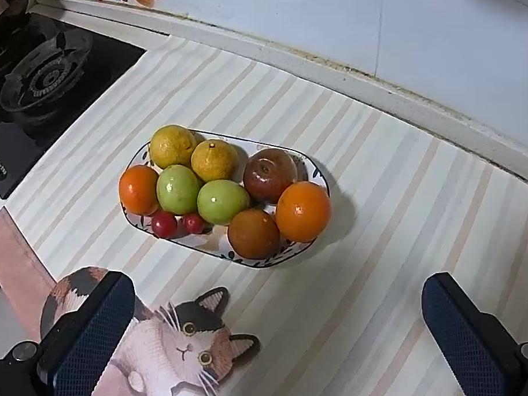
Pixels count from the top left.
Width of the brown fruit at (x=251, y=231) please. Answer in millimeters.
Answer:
About 52 millimetres across.
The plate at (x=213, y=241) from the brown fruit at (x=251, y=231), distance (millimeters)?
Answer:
It's about 71 millimetres.
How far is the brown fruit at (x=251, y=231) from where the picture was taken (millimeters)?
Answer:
Maybe 365 millimetres.
